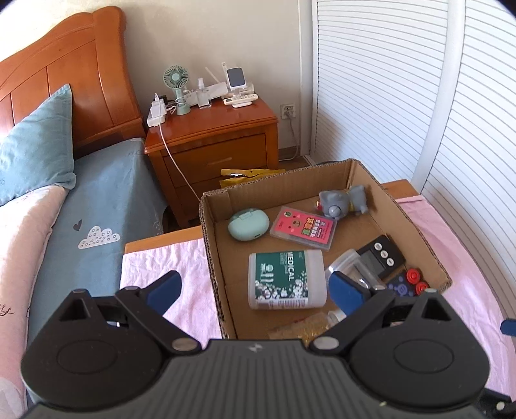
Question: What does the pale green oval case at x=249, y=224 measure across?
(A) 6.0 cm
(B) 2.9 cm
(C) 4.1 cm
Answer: (A) 6.0 cm

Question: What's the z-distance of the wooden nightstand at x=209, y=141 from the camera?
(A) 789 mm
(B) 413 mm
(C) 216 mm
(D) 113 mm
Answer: (A) 789 mm

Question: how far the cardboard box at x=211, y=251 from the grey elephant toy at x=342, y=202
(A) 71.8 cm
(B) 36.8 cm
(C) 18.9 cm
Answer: (C) 18.9 cm

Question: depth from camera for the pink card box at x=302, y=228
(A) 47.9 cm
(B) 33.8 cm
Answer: (B) 33.8 cm

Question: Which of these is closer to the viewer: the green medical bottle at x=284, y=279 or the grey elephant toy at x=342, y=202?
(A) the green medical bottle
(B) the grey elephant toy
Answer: (A) the green medical bottle

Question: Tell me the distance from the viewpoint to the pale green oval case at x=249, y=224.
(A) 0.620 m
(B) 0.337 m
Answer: (B) 0.337 m

